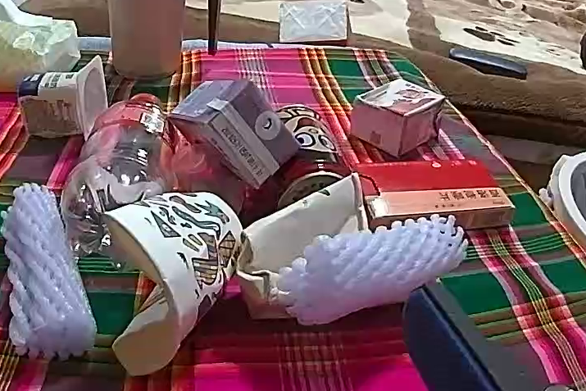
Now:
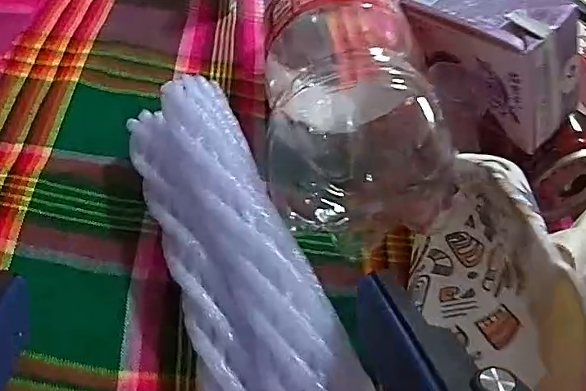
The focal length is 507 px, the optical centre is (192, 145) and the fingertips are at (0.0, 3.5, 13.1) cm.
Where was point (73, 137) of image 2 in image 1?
out of view
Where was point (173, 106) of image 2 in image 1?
[17, 200]
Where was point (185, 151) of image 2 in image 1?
[18, 221]
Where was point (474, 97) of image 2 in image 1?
[208, 160]
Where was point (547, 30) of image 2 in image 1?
[223, 105]
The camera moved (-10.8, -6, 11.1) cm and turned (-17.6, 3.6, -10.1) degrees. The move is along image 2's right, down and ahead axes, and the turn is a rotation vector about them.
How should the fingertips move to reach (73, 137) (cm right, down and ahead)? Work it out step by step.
In image 1: out of view, so can't triangulate
Depth ≈ 17.3 cm
Right of the camera = (x - centre x) * depth / focal length = (73 - 192) * 17.3 / 507 = -4.1 cm
Down from the camera = (y - centre y) * depth / focal length = (137 - 145) * 17.3 / 507 = -0.3 cm
From the fingertips = (right, down, depth) - fingertips = (-4.1, -0.3, 17.3) - (0.0, 3.5, 13.1) = (-4.1, -3.8, 4.2) cm
If I closed now, would that point be between the fingertips? no
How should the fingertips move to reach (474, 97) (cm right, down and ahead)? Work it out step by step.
In image 1: (208, 160)
Lens distortion: too large to triangulate
Depth ≈ 16.7 cm
Right of the camera ≈ 10.5 cm
Down from the camera ≈ -1.8 cm
From the fingertips = (right, down, depth) - fingertips = (10.5, -1.8, 16.7) - (0.0, 3.5, 13.1) = (10.5, -5.3, 3.6) cm
If I closed now, would that point be between the fingertips? no
